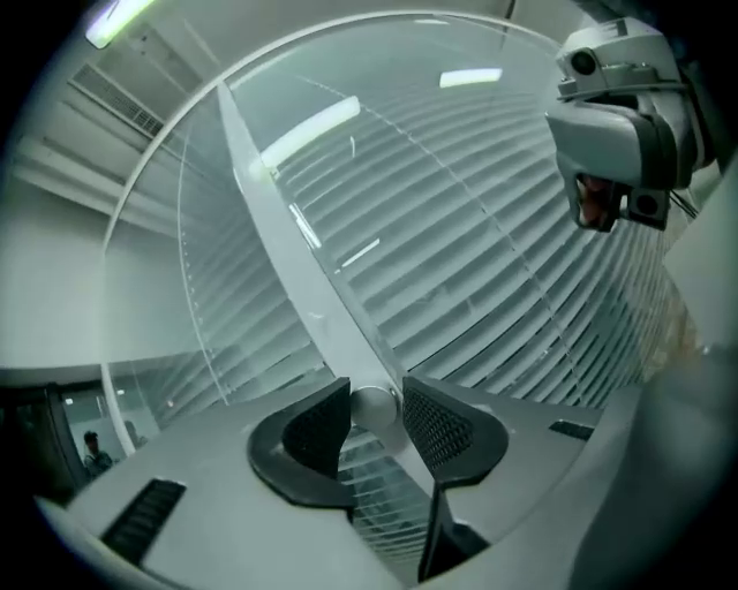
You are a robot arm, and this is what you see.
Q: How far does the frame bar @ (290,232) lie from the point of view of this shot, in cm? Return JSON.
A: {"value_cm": 13.7}
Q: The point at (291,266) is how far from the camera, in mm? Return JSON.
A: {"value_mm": 135}
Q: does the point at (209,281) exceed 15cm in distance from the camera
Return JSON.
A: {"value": true}
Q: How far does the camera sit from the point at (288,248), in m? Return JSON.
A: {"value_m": 0.136}
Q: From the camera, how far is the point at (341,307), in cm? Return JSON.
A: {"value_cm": 13.1}
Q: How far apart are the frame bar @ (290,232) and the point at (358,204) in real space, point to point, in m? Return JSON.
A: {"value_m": 0.078}
